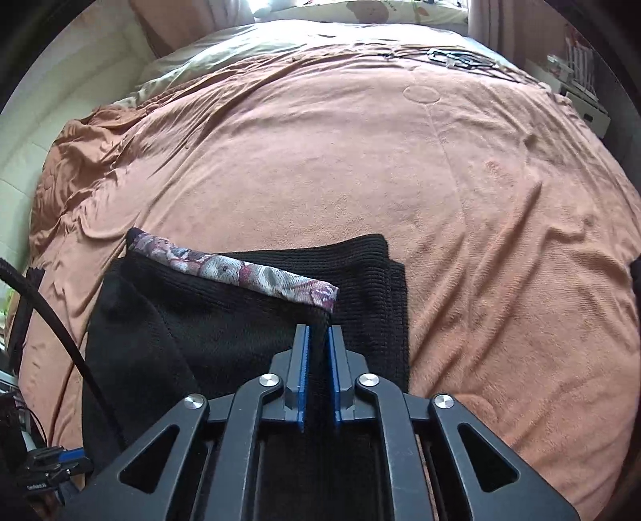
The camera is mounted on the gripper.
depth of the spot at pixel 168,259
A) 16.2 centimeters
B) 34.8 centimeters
A)
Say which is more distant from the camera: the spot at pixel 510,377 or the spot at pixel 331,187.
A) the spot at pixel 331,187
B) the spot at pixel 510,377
A)
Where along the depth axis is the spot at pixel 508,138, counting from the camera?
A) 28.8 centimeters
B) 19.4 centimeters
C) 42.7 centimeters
B)
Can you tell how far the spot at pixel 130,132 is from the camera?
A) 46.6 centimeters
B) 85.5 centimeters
A)
